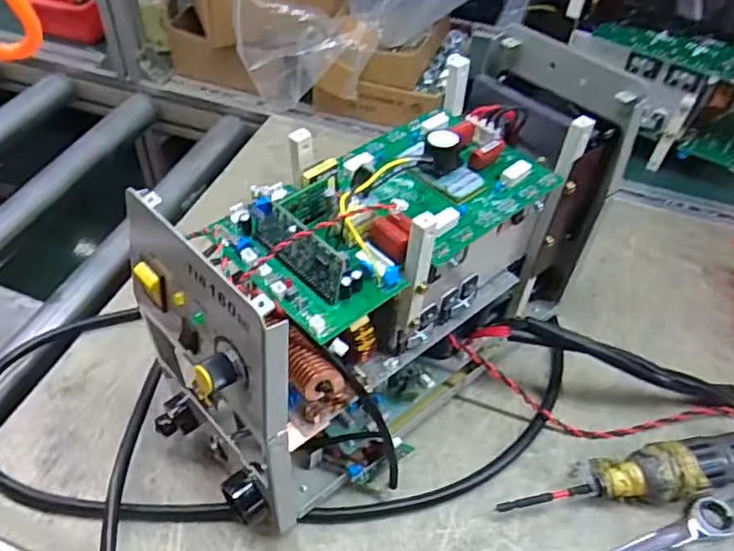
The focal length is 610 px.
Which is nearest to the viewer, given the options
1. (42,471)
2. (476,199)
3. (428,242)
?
(428,242)

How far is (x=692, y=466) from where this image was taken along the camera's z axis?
0.47 metres

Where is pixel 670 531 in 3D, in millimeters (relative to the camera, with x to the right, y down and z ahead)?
(227, 193, 466)

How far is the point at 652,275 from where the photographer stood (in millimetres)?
680

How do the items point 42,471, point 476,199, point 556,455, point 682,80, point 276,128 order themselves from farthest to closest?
point 276,128, point 682,80, point 556,455, point 42,471, point 476,199

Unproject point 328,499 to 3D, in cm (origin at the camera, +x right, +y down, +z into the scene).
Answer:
(-3.1, 17.7, 47.4)

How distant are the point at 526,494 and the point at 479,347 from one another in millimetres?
124

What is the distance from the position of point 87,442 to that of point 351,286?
0.953ft

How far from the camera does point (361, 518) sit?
0.47 m

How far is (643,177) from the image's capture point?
0.81m

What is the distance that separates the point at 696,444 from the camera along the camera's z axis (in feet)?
1.61

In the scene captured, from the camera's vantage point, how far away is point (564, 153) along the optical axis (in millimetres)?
455

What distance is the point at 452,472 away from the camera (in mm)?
502

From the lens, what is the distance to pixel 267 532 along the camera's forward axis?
1.482 ft

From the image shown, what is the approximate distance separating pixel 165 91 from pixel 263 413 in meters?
0.70

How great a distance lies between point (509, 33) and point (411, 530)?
0.41 m

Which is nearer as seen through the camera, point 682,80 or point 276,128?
point 682,80

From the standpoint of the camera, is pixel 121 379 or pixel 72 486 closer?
pixel 72 486

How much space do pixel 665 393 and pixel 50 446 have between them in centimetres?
53.2

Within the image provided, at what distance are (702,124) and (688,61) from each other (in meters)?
0.09

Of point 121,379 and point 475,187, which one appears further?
point 121,379

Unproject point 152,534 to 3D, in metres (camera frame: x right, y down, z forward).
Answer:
(-0.162, 0.196, 0.446)

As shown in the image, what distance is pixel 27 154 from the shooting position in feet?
3.06
